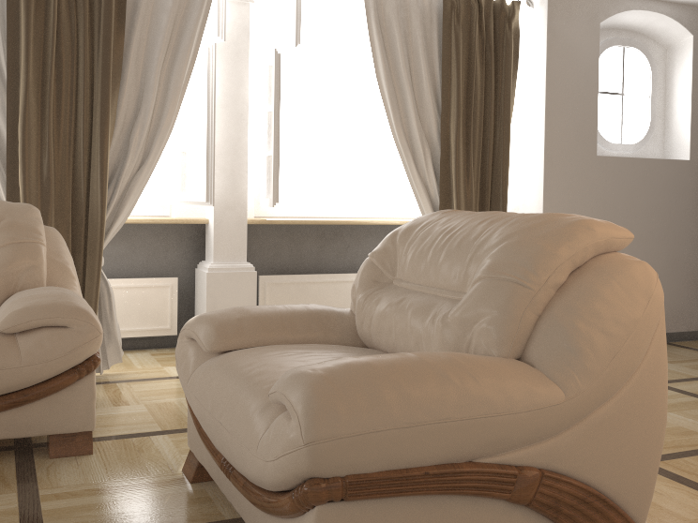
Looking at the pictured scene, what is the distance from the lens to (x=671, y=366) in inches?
186

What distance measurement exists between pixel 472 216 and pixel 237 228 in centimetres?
263

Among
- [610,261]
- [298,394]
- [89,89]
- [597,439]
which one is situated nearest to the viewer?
[298,394]

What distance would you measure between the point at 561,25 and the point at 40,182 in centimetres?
319

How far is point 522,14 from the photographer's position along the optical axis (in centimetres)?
531

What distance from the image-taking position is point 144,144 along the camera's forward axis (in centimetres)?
438

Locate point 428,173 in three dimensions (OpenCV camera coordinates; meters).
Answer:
(0.48, -0.53, 5.01)

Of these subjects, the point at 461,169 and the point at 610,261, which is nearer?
the point at 610,261

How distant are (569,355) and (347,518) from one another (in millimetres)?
654

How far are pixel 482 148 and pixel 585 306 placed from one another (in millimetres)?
3213

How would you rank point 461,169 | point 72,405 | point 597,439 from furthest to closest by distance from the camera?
1. point 461,169
2. point 72,405
3. point 597,439

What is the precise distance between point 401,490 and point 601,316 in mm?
659

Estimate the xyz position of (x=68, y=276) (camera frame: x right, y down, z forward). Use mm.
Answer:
(-1190, 64, 3605)

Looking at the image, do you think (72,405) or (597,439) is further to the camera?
(72,405)

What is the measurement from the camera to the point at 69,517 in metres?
2.46

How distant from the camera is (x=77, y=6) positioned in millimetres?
4153

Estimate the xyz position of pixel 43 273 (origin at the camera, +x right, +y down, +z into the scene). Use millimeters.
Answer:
(-1244, 46, 3471)

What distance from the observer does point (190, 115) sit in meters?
5.17

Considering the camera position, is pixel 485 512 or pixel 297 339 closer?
pixel 485 512

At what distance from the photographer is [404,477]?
178cm

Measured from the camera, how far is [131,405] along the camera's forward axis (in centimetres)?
377

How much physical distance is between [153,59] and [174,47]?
158 mm

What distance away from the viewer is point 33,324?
9.67 ft
